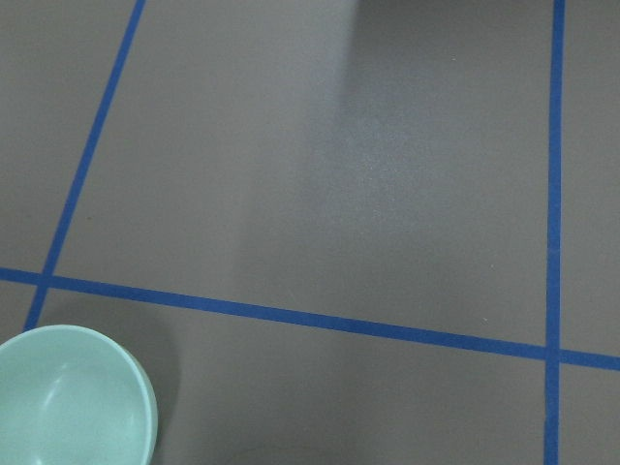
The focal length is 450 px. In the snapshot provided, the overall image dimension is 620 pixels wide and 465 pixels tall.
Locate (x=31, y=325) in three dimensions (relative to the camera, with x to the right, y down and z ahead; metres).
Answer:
(-0.223, 0.075, 0.356)

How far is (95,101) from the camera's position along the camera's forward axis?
1.340 ft

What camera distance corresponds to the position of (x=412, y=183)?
369 mm

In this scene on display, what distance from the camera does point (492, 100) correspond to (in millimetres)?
385

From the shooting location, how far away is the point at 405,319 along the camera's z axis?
0.34 m

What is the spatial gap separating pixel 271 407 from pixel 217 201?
0.555 feet

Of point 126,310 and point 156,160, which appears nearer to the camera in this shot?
point 126,310

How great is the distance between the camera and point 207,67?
1.348 ft

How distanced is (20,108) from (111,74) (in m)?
0.09

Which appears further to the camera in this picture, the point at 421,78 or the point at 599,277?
the point at 421,78

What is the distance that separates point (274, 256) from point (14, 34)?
0.34 m

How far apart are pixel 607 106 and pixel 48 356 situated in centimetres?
48.6

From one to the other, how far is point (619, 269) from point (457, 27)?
0.25m

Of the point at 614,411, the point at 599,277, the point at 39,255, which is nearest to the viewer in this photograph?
the point at 614,411

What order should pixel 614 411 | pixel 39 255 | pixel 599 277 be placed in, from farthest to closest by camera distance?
pixel 39 255, pixel 599 277, pixel 614 411

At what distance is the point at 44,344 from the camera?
31.0cm

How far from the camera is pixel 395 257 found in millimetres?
354

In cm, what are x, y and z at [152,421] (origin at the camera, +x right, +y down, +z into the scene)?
(-10.1, 12.2, 28.5)

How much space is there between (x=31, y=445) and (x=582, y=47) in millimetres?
548

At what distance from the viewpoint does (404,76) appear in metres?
0.40

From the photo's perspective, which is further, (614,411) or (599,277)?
(599,277)

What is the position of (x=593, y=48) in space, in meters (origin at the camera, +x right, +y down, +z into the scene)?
(0.250, -0.161, 0.393)

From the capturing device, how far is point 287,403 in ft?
1.08
